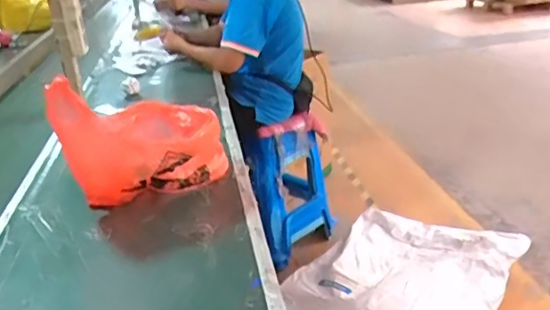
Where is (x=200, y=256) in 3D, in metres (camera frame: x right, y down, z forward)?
(-0.102, 0.140, 0.758)

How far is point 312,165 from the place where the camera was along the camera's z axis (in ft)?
6.434

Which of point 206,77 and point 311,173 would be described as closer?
point 206,77

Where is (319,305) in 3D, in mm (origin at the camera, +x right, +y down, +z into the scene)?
(120, 410, 1497)

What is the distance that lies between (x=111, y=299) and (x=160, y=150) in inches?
9.50

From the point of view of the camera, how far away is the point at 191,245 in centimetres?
79.0

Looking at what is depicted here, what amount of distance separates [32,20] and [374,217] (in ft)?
5.756

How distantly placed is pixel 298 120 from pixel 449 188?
3.038 ft

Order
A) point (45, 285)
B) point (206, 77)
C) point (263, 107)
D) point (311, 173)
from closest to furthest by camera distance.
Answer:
1. point (45, 285)
2. point (206, 77)
3. point (263, 107)
4. point (311, 173)

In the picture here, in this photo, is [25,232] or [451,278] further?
[451,278]

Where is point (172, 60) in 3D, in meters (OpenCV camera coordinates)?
(-0.334, -0.308, 1.790)

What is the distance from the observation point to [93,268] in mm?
761

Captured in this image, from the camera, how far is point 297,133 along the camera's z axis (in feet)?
6.059

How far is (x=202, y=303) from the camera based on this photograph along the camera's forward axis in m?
0.669

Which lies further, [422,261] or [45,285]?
[422,261]

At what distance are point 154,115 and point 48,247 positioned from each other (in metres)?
0.343

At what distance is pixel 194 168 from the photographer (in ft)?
3.105

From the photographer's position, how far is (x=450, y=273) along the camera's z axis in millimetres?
1644

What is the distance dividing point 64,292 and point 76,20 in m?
0.757

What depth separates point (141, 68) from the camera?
5.700 feet

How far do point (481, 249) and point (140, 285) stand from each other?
51.33 inches

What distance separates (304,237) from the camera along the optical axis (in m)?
1.948

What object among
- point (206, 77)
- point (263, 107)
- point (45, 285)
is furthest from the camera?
point (263, 107)
